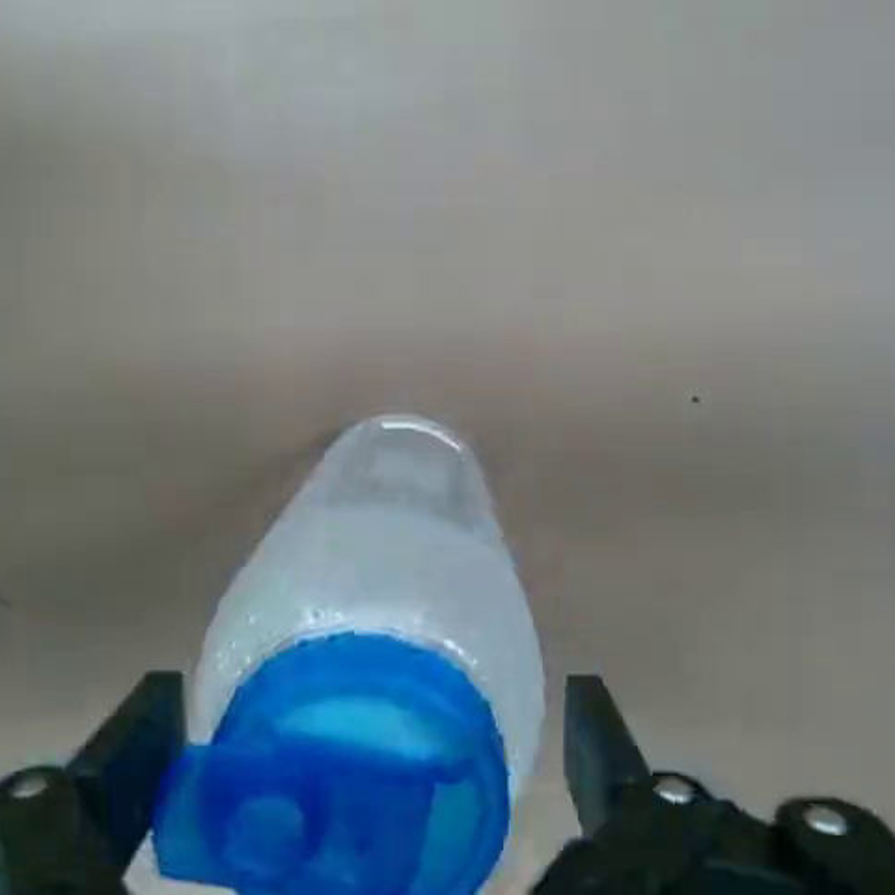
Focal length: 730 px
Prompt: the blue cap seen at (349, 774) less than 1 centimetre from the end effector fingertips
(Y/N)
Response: N

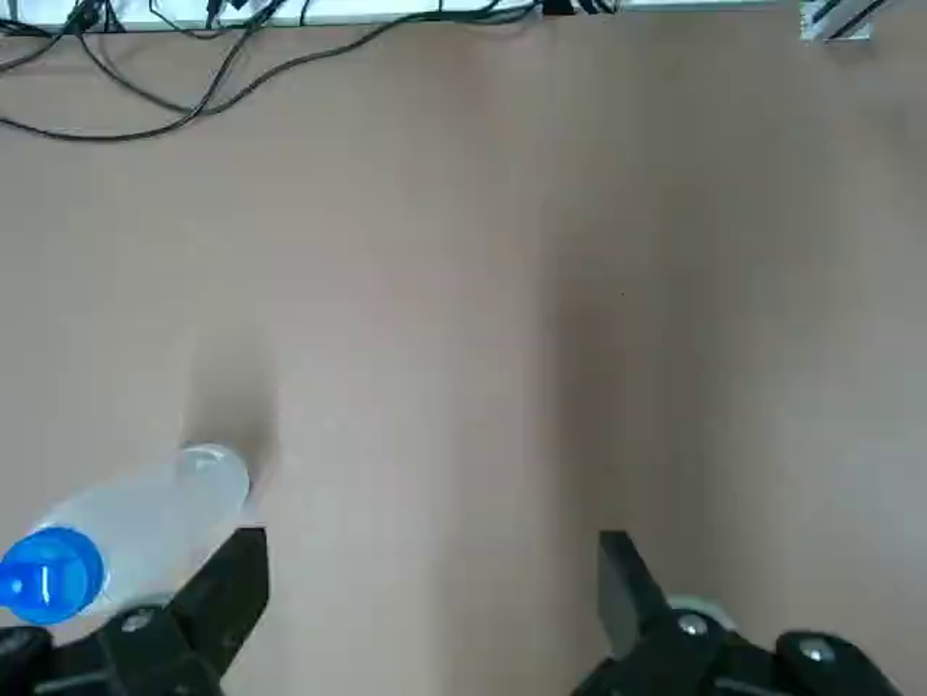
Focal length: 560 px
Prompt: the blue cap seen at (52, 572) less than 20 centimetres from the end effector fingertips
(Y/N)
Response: N

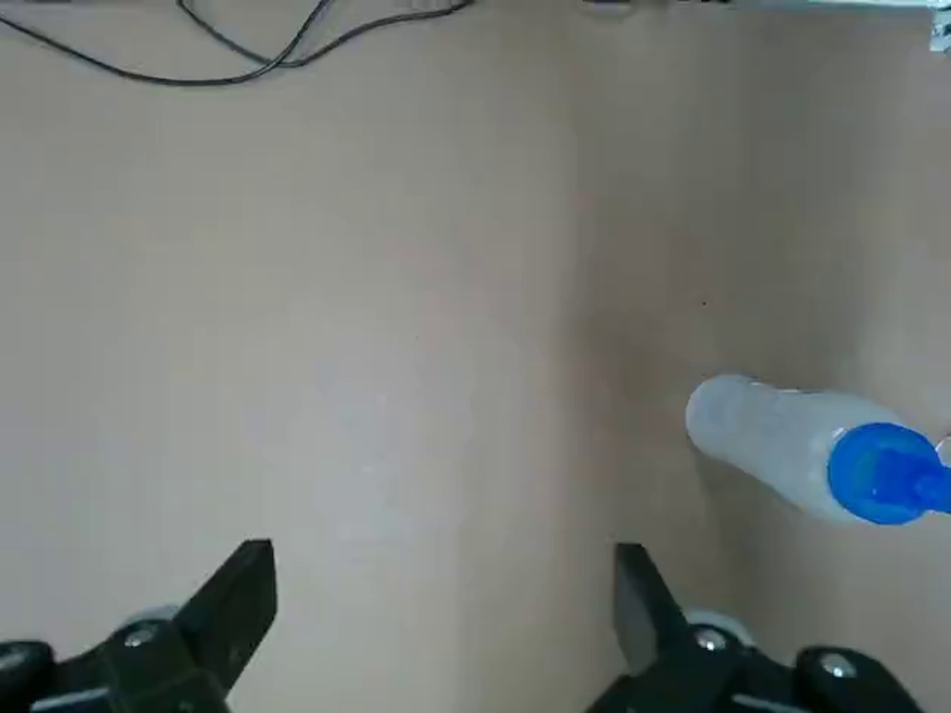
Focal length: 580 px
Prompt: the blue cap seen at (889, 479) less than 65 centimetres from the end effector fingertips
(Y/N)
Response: Y

